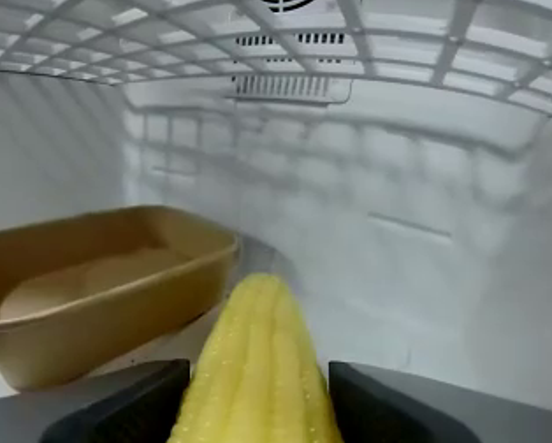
Estimate the distance that separates the surface at (x=278, y=204) and the tan tray located at (x=94, y=283). Give it in centimeters. No need to be exact. Return JSON. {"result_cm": 15}
How far is the surface at (x=60, y=173) away from the surface at (x=412, y=203), in centimeters? No need to be exact. Return JSON. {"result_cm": 30}
depth of the tan tray located at (x=94, y=283)
Give it in centimeters. No need to be exact. Return JSON. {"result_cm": 17}
What's the camera's distance to the surface at (x=190, y=97), in centimeters? No need to be exact. Return JSON. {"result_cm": 22}
